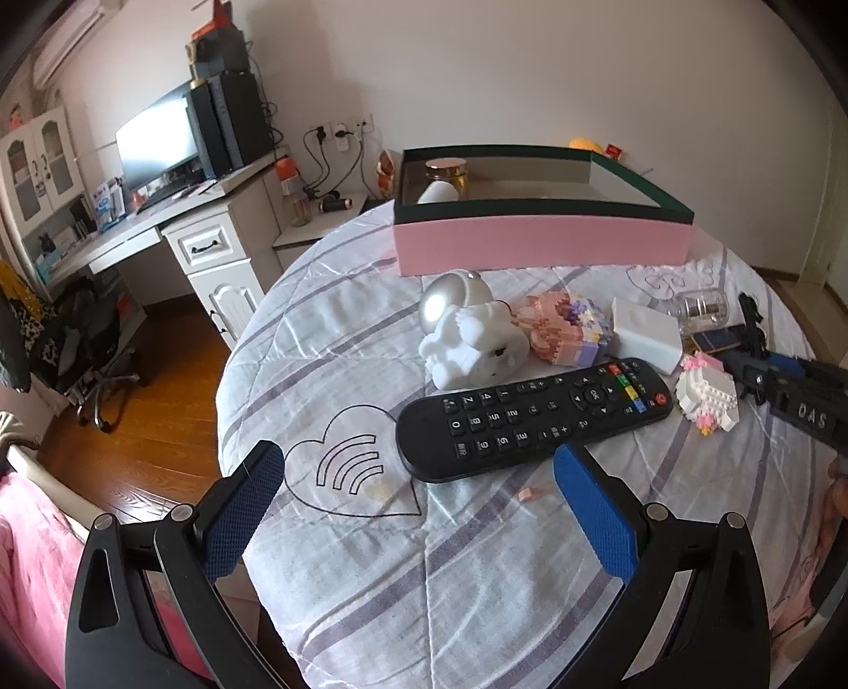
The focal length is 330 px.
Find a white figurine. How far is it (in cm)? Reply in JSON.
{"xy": [475, 345], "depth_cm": 14.2}
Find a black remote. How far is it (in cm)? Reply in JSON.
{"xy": [451, 436], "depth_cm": 13.4}
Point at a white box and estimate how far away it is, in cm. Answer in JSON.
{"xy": [646, 333], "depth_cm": 15.6}
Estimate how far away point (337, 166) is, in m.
1.14
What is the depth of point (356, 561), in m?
0.11
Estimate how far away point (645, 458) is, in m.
0.12
